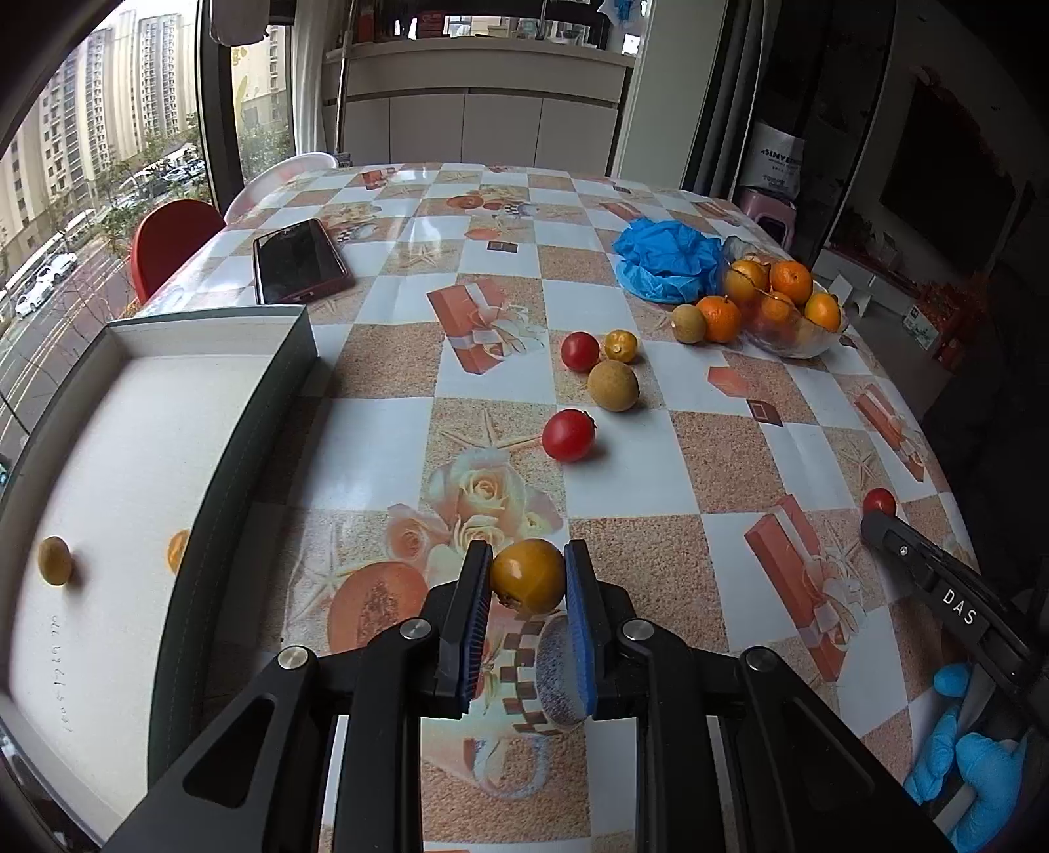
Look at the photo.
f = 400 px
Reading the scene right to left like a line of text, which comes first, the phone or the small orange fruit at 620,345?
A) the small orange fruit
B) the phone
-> A
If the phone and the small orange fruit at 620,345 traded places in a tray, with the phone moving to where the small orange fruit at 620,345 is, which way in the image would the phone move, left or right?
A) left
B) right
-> B
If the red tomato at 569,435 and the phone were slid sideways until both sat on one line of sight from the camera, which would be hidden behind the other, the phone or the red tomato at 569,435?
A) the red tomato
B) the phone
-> B
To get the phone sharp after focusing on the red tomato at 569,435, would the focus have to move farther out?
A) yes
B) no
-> A
